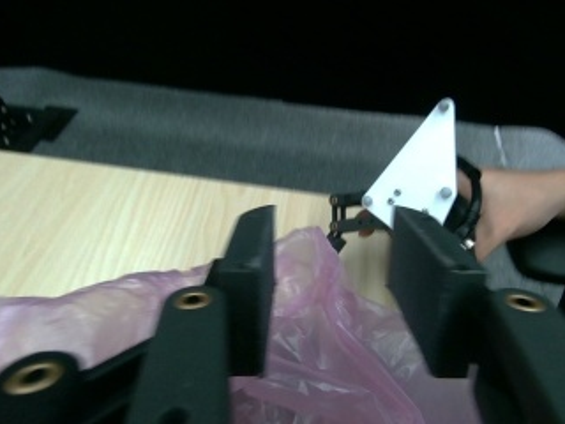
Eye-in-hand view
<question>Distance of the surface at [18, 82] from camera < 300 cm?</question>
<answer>yes</answer>
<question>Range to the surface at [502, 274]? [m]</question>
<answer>approximately 1.152 m</answer>
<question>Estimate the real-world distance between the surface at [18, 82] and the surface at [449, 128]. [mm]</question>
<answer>approximately 2071 mm</answer>
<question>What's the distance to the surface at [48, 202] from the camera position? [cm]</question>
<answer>approximately 42.4 cm</answer>
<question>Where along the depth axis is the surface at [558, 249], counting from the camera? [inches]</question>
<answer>approximately 12.5 in</answer>
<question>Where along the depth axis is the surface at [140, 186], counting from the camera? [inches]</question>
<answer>approximately 17.3 in</answer>
